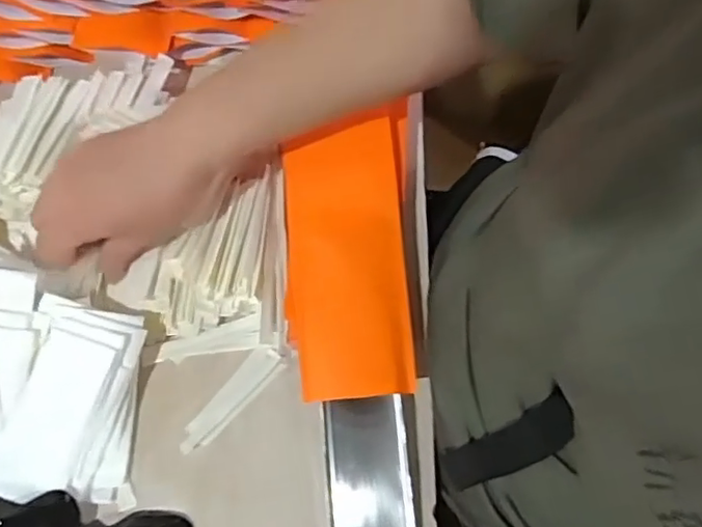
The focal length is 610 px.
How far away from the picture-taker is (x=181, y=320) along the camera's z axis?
17.53 inches

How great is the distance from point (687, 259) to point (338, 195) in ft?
0.80

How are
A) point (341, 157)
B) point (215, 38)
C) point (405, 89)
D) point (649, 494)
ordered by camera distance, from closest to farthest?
point (649, 494) < point (405, 89) < point (341, 157) < point (215, 38)

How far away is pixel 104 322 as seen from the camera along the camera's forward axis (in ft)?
1.34

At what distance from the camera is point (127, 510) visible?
1.337 feet

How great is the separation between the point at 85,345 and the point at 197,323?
0.259ft

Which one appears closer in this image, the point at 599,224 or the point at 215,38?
the point at 599,224

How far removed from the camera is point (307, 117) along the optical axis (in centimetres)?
39.5

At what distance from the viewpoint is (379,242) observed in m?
0.44

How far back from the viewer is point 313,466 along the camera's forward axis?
434 millimetres

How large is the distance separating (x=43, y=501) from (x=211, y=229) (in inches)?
8.27

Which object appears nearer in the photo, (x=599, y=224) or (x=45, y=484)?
(x=599, y=224)

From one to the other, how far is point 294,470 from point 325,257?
0.498ft

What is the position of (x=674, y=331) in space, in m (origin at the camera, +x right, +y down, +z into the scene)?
(0.128, 0.027, 0.243)

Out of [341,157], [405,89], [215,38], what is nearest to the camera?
[405,89]

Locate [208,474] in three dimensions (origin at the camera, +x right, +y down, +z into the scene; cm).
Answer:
(-9.9, 14.7, 42.7)

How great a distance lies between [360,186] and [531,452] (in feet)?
0.69

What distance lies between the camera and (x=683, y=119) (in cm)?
23.8

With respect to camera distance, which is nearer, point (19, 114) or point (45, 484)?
point (45, 484)

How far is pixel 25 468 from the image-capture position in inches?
15.44

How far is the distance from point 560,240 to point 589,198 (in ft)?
0.09

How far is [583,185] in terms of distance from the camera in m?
0.28

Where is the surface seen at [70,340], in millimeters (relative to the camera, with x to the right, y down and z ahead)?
(-183, 51, 401)
